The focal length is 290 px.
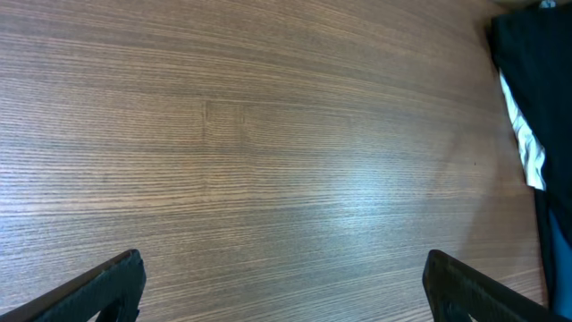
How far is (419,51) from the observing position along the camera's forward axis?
43.5 centimetres

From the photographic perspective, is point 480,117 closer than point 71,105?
No

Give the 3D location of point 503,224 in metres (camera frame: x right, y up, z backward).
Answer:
(0.340, -0.099, -0.450)

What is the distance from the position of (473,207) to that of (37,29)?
0.536 m

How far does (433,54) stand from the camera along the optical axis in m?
0.450

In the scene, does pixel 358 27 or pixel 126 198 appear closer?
pixel 126 198

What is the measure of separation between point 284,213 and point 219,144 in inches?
3.59

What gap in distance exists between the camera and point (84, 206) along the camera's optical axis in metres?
0.213

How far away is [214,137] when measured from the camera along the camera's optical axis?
10.56 inches

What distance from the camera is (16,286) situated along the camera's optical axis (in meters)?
0.189

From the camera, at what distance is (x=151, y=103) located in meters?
0.248

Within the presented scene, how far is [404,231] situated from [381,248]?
44mm

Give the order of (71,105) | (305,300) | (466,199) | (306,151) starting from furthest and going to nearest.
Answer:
(466,199) → (306,151) → (305,300) → (71,105)

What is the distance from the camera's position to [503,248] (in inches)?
17.28

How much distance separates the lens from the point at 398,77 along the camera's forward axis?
400 millimetres

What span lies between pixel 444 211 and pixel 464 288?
363 mm

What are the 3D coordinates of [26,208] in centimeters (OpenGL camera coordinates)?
(-18.0, -3.2, -19.8)

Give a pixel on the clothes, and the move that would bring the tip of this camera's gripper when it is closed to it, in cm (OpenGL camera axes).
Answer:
(536, 80), offset (44.9, 17.9, -41.9)
